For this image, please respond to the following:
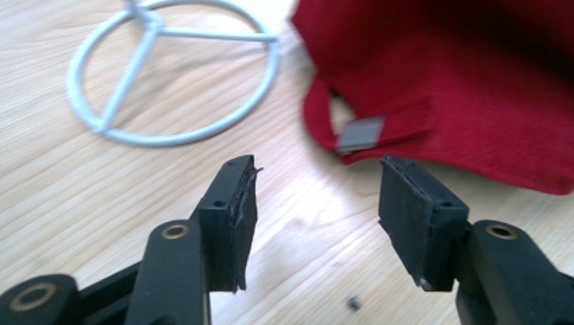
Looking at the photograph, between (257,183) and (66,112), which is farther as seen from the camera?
(66,112)

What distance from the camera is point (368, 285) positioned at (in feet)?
0.45

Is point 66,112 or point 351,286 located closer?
point 351,286

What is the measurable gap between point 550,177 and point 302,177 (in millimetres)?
118

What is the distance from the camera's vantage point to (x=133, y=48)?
215 mm

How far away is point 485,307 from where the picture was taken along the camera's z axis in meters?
0.06

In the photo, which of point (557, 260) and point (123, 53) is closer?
point (557, 260)

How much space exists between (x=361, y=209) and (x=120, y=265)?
12.1 centimetres

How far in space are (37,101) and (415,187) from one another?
0.756ft

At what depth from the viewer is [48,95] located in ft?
0.64

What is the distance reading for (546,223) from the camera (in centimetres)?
15.0

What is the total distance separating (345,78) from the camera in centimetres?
18.3

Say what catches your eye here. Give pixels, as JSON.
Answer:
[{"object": "cap", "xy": [465, 71]}]

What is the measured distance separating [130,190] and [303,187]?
93 mm

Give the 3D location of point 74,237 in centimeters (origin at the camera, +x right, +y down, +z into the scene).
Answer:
(-10.7, 3.8, 15.1)

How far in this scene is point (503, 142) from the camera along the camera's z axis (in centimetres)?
14.1

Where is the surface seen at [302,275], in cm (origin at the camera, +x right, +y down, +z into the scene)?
(0.7, 5.2, 14.1)

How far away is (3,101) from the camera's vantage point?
194 millimetres
